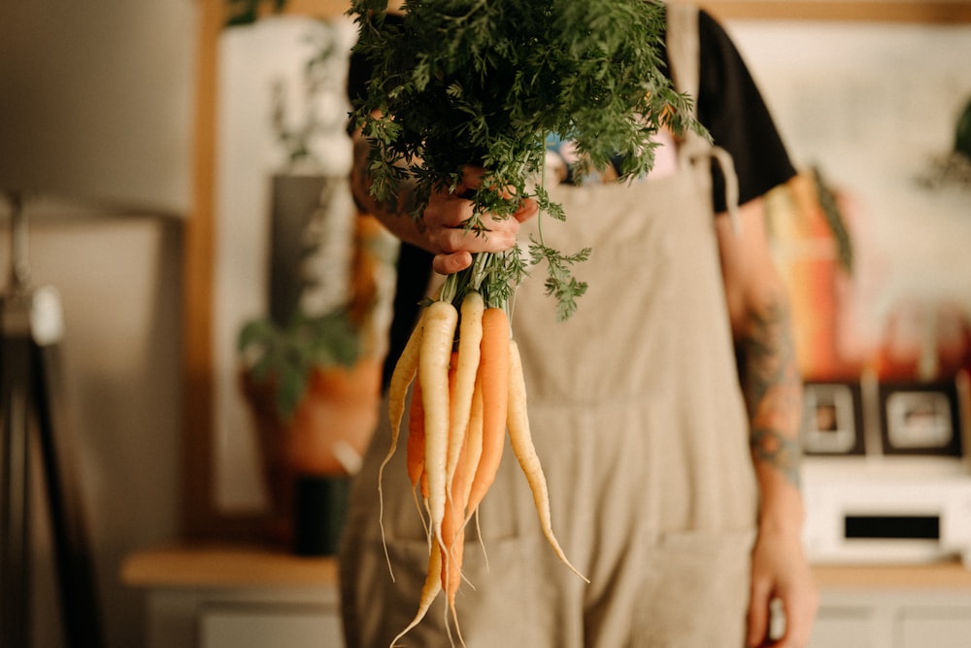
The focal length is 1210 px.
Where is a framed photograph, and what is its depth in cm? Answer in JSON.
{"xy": [920, 419], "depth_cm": 170.8}
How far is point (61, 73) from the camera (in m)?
1.418
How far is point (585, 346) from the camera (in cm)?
114.6
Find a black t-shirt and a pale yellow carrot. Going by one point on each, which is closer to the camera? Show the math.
Black t-shirt: pixel (717, 115), depth ≈ 116.3 cm
Pale yellow carrot: pixel (436, 402), depth ≈ 97.5 cm
Comparison: 97.5 < 116.3
Answer: pale yellow carrot
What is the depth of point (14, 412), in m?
1.468
